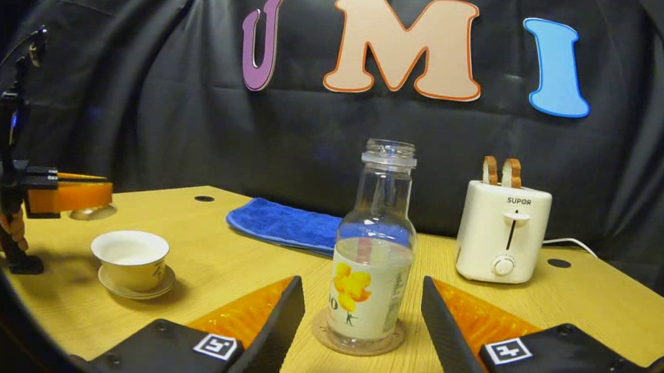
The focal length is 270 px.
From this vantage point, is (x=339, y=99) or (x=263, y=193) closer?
(x=339, y=99)

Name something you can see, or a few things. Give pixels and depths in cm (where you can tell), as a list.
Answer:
- round cork-like coaster (358,343): 18.8 cm
- bottle (373,251): 16.8 cm
- white teacup (131,258)
- lid (91,212)
- towel (283,224): 47.6 cm

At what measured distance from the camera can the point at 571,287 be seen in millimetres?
254

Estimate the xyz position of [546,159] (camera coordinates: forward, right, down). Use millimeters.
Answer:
(427, 456, -58)

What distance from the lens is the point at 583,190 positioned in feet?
1.281

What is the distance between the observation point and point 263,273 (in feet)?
1.084

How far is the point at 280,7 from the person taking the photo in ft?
2.029

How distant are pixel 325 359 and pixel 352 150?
512mm

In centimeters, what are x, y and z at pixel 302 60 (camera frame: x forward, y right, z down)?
(63.2, -9.2, -37.9)

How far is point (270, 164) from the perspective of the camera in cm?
72.5

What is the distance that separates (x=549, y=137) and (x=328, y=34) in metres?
0.619

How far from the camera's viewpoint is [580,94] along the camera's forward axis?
0.355 metres

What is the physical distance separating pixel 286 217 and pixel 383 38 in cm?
51.2

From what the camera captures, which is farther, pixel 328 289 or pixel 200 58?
pixel 200 58

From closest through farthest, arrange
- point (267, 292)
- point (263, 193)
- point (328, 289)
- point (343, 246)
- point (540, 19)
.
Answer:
point (267, 292), point (343, 246), point (328, 289), point (540, 19), point (263, 193)

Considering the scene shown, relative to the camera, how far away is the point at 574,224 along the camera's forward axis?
1.355 ft

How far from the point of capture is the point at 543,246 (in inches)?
18.07

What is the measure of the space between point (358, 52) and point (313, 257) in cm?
52.7
